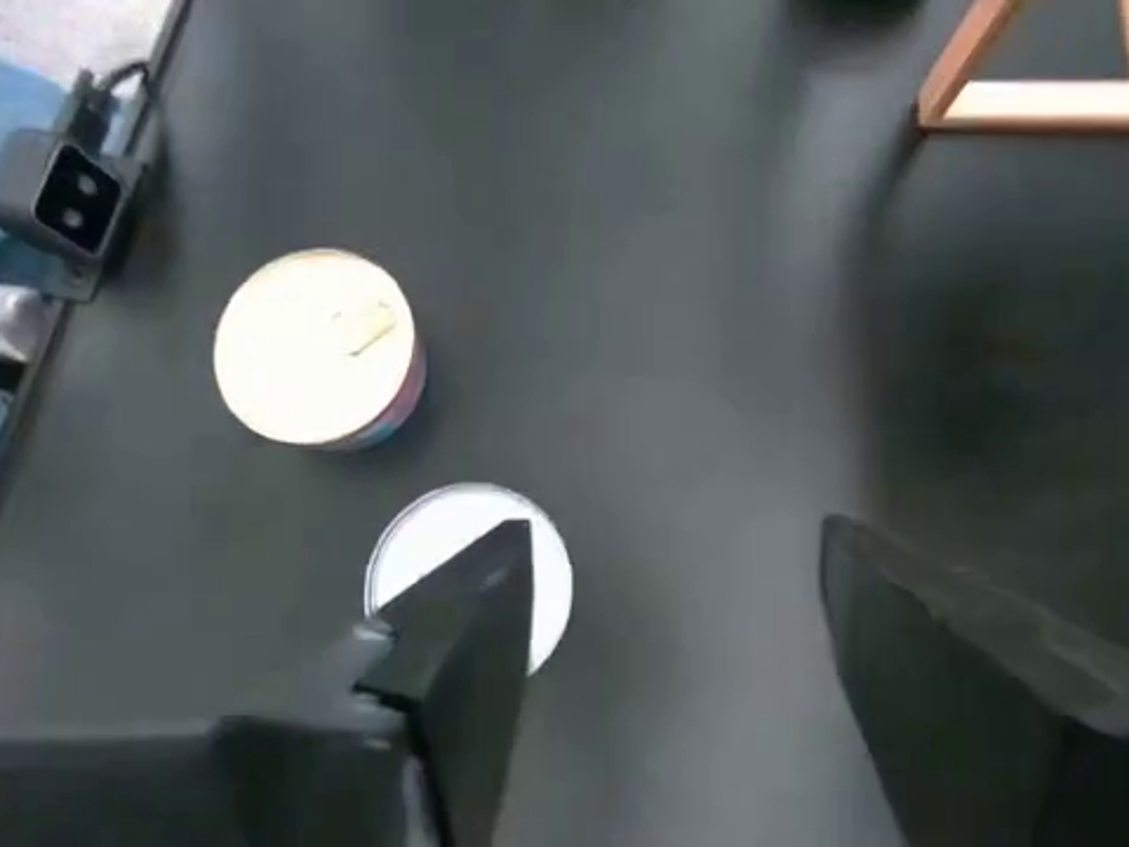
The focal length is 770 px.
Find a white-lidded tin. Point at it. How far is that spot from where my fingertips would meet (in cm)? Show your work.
Where the fingertips would meet: pixel (674, 554), depth ≈ 10.9 cm
White-lidded tin: pixel (318, 363), depth ≈ 32.6 cm
Forward = object depth - fingertip depth = 32.6 - 10.9 = 21.7 cm
Right of the fingertips ≈ -13.0 cm
Down from the fingertips ≈ -4.4 cm
Total distance = sqrt(forward^2 + right^2 + down^2) = sqrt(21.7^2 + (-13.0)^2 + (-4.4)^2) = 25.7 cm
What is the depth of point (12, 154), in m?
0.335
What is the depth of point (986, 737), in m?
0.067
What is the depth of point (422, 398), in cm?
36.9
